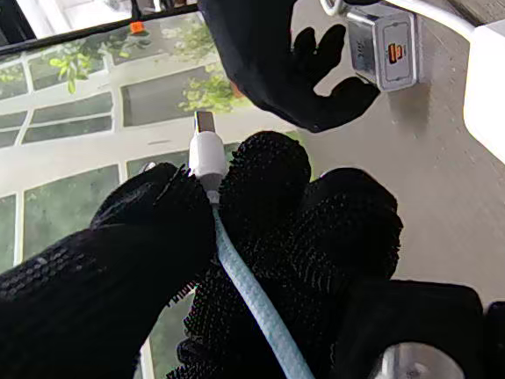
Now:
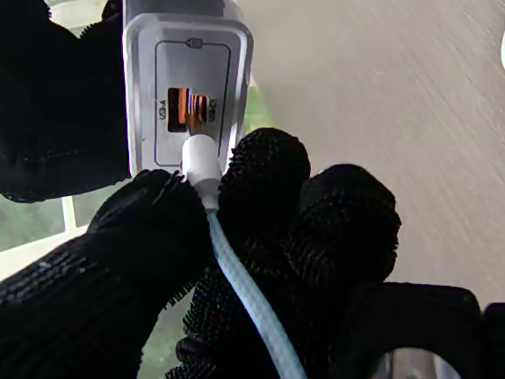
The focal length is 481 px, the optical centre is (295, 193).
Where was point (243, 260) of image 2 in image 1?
on the gripper
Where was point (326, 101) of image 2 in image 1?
[357, 144]
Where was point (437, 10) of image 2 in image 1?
[435, 76]
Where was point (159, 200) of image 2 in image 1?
on the gripper
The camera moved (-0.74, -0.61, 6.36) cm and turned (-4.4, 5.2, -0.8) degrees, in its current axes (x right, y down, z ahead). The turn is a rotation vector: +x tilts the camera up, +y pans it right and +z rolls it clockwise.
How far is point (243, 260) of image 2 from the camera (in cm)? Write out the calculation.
Same point in image 1: it moves with the camera, so can't triangulate
Depth by eye ~ 9.8 cm
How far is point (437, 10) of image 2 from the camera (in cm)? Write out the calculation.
Same point in image 1: (435, 76)
Lens distortion: small
With the camera's turn undone = (435, 76) rotated by (4.4, -5.2, 0.8) degrees = (393, 41)
Shift in x = 393 - 437 = -44 px
Pixels from centre = 393 - 295 = 98 px
Depth = (focal length * move right - pixels from centre * move ahead) / shift = (481 * (-0.74) - 98 * 6.36) / (-44) = (-355.94 - 623.28) / (-44) = -979.22 / (-44) = 22.3 cm
